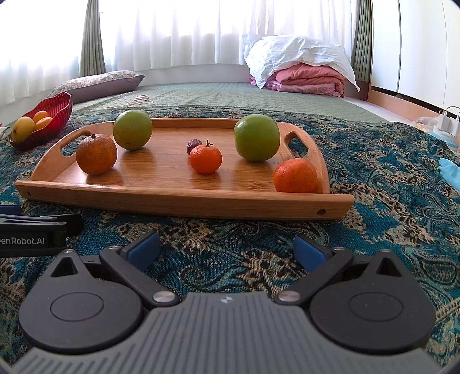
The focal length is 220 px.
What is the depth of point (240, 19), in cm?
127.5
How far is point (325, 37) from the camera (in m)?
1.299
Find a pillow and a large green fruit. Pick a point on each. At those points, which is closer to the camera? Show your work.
Pillow: pixel (85, 89), depth ≈ 104.5 cm
Large green fruit: pixel (256, 131), depth ≈ 23.9 cm
Compare the depths: 23.9 < 104.5
Closer to the camera: large green fruit
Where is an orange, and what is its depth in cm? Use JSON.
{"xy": [296, 174], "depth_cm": 18.4}
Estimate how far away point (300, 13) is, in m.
1.222
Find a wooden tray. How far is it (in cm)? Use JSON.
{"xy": [154, 178], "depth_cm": 22.6}
